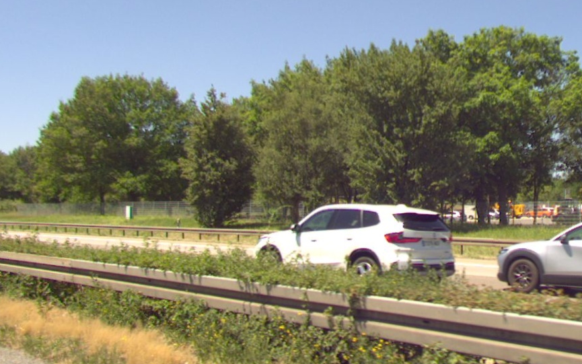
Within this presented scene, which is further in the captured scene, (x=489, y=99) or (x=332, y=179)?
(x=332, y=179)

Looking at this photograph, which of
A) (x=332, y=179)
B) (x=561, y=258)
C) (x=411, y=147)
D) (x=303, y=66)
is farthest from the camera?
(x=303, y=66)

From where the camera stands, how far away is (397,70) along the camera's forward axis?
3325 centimetres

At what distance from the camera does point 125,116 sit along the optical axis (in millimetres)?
84333

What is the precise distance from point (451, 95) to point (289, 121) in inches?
452

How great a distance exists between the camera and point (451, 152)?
33.8 meters

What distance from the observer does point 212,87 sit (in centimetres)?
4701

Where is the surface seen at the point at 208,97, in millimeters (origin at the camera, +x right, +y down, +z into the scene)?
(-5345, -5518, 47196)

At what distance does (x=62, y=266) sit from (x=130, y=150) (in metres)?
76.2

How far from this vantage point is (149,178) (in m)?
83.5

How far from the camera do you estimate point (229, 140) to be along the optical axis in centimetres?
4649

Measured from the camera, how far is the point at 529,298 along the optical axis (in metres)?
8.94

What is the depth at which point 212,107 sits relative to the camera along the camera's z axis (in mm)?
47278

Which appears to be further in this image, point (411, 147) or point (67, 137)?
point (67, 137)

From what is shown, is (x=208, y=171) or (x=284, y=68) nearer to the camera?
(x=208, y=171)

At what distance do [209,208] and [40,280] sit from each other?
36999 millimetres

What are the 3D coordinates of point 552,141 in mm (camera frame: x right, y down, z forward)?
(20803, -3166, 51103)

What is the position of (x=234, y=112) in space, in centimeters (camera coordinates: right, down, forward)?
(-376, -469, 4839)

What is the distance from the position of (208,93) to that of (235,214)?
8.42 metres

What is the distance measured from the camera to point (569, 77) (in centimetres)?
4277

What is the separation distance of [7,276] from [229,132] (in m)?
35.3

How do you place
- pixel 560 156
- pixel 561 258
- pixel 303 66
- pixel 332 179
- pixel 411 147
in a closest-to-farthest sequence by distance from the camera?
1. pixel 561 258
2. pixel 411 147
3. pixel 332 179
4. pixel 560 156
5. pixel 303 66

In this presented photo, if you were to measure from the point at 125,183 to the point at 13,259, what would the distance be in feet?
236
